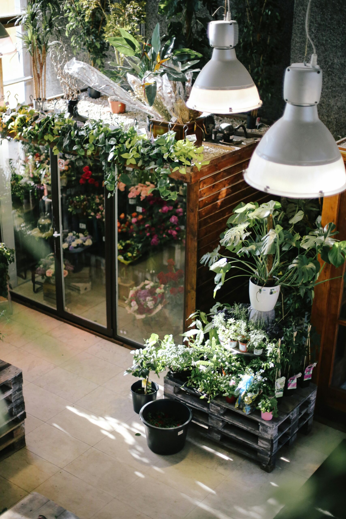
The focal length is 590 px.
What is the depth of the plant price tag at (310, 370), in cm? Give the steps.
Opposite edges: (316, 362), (303, 380)
True size ~ 17.5 cm
Size in the image = sqrt((316 - 303)**2 + (380 - 362)**2) = 22 px
Distance from the camera = focal length * true size / size in the image = 590 * 17.5 / 22 = 469.3 cm
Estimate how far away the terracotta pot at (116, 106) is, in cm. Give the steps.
Opposite edges: (109, 105), (125, 105)
True size ~ 16.1 cm
Size in the image = 125 - 109 = 16 px
Distance from the camera = focal length * true size / size in the image = 590 * 16.1 / 16 = 593.7 cm
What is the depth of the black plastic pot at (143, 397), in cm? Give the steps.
Opposite edges: (138, 380), (138, 413)
True size ~ 29.3 cm
Size in the image = 413 - 380 = 33 px
Distance from the camera = focal length * true size / size in the image = 590 * 29.3 / 33 = 523.8 cm
